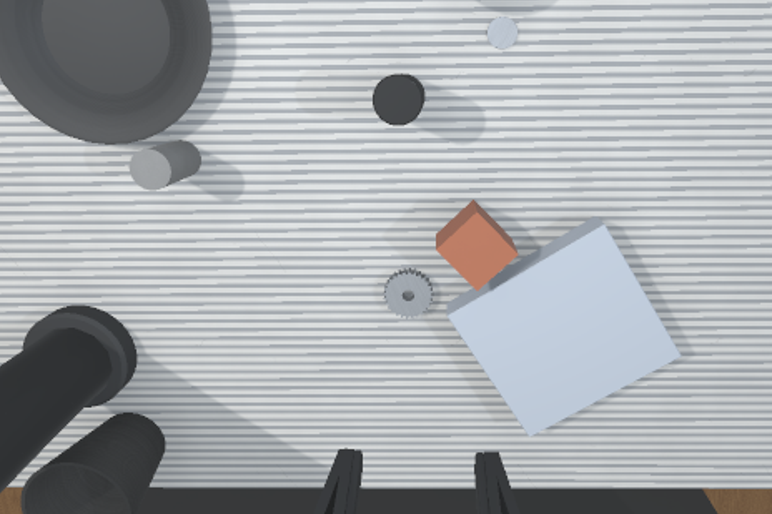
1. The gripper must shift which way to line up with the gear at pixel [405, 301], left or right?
My answer: left.
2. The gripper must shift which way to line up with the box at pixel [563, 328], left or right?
My answer: right.
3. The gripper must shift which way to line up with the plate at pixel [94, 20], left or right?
My answer: left.
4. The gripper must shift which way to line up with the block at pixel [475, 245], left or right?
My answer: right.
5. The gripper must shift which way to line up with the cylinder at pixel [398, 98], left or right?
My answer: left.
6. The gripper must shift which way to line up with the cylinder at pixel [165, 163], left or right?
My answer: left.
